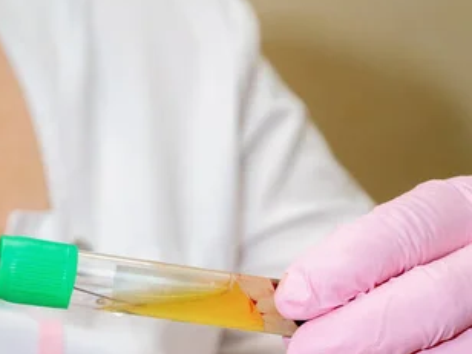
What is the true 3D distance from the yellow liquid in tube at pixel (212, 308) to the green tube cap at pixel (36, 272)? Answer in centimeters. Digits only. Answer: 5.1
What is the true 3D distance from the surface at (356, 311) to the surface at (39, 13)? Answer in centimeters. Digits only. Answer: 18.1
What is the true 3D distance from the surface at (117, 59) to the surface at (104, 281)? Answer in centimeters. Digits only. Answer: 15.2
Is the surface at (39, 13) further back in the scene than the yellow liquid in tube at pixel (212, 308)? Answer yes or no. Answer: yes
